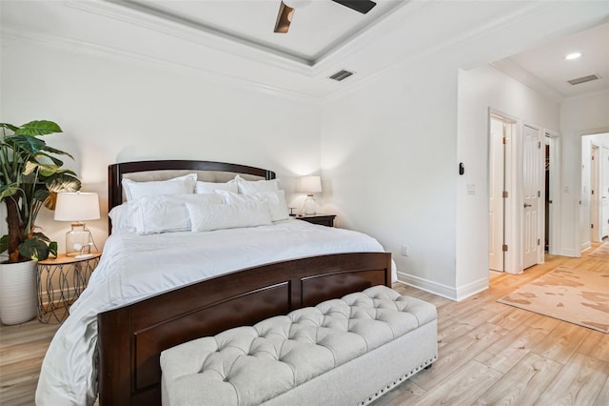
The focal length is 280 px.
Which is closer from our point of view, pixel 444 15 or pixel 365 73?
pixel 444 15

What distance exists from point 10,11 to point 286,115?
305 centimetres

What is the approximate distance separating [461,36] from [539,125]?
2549 mm

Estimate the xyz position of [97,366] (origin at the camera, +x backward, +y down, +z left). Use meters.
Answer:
(-1.30, 0.75, 0.95)

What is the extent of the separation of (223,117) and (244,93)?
1.60 ft

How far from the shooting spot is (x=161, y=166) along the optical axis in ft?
10.9

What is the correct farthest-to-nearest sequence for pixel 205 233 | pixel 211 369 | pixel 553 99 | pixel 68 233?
pixel 553 99 → pixel 68 233 → pixel 205 233 → pixel 211 369

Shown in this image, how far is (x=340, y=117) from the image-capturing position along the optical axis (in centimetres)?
443

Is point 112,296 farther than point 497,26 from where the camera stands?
No

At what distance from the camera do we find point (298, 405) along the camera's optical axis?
46.4 inches

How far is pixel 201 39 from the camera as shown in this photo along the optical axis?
2.94m

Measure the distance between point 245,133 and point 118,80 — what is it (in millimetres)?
1569

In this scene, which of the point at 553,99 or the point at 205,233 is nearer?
the point at 205,233

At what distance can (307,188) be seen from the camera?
4.36m

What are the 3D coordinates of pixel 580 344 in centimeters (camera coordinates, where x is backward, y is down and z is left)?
(-211, 106, -207)

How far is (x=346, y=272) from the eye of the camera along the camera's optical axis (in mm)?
2121

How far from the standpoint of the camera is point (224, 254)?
1.68 metres

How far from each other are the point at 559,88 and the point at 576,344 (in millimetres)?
4100

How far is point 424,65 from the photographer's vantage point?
3156 millimetres

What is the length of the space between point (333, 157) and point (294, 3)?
2.73 meters

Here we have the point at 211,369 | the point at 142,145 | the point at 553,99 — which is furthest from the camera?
the point at 553,99

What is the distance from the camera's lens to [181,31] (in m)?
2.80

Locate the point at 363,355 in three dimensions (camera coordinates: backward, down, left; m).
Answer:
(-1.39, 0.75, -0.29)
